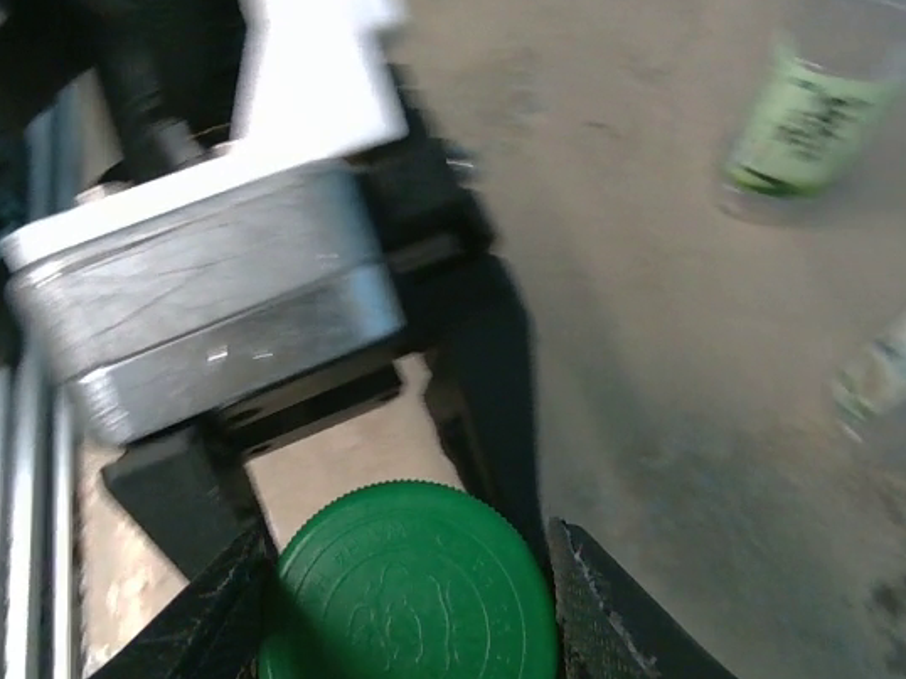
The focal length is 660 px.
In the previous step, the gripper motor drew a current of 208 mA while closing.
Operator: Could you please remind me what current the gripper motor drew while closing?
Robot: 208 mA
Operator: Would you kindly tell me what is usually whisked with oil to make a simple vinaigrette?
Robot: Vinegar or lemon juice
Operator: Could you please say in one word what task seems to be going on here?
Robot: Grasping
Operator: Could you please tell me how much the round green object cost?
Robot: Can't tell from the photo
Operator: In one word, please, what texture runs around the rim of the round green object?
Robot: Ridged
